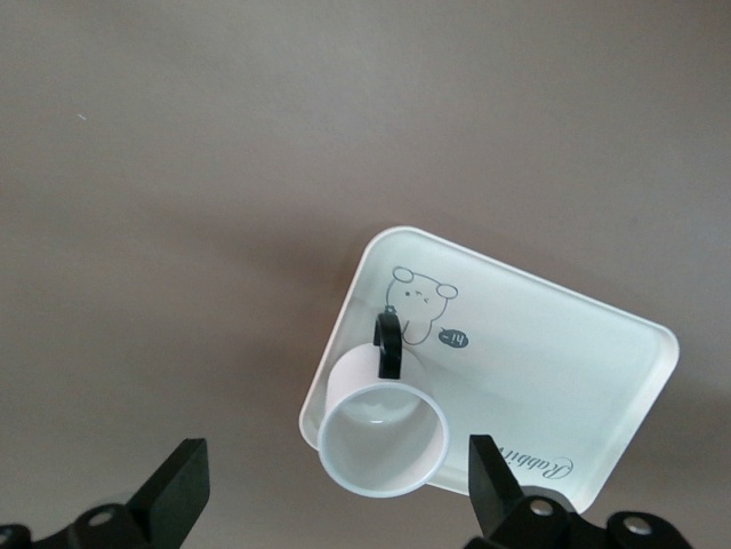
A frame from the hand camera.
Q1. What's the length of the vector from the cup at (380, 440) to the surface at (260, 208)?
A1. 227 millimeters

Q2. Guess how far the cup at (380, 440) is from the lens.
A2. 396 millimeters

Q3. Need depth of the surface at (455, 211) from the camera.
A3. 365 millimeters

